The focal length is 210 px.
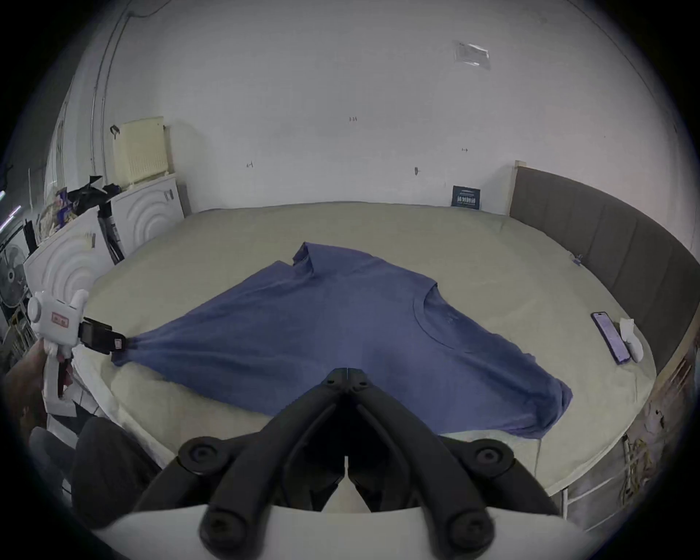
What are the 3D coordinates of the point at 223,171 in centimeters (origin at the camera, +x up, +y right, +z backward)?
(71.2, -82.8, -107.0)

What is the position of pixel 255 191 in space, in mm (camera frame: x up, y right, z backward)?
(556, -591, -1136)

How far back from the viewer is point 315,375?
0.241 meters

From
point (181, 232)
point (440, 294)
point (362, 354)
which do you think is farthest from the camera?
point (181, 232)

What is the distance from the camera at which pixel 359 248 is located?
54.9 centimetres

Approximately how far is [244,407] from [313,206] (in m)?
0.974

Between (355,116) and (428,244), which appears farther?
(355,116)

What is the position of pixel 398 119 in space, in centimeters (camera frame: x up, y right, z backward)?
(82.5, 24.7, -83.6)

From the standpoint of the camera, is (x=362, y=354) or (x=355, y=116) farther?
(x=355, y=116)

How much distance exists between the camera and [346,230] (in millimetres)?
672

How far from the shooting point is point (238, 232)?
28.16 inches

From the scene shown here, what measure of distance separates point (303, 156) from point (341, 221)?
0.557 meters

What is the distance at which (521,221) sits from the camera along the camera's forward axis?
788 mm

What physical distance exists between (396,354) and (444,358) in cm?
6.9

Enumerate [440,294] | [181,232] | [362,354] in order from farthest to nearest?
1. [181,232]
2. [440,294]
3. [362,354]

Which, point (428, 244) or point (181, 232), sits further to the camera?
point (181, 232)

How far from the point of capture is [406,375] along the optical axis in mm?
240

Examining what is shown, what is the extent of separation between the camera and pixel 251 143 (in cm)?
96.5

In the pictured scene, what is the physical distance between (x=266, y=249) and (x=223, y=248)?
0.570 ft

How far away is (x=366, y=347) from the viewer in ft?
0.915

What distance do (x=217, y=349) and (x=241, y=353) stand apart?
0.040 m

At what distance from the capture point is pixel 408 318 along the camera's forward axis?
0.319m

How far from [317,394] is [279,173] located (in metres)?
1.255
